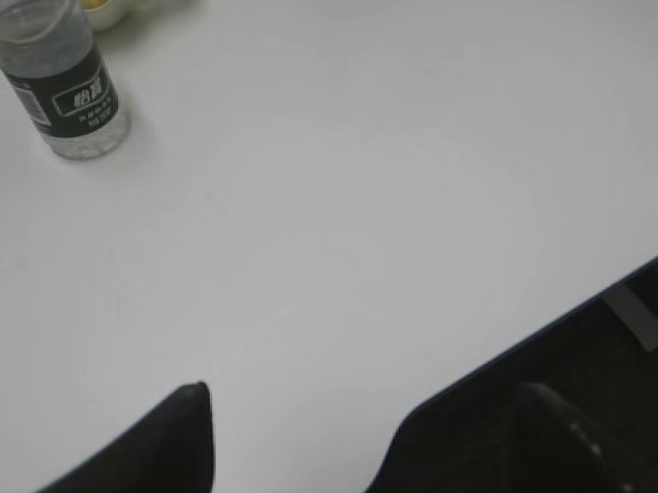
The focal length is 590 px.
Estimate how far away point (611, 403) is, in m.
1.152
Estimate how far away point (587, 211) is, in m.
0.406
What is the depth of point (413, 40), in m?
0.491
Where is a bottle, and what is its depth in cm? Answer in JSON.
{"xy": [40, 41], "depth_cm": 34.4}
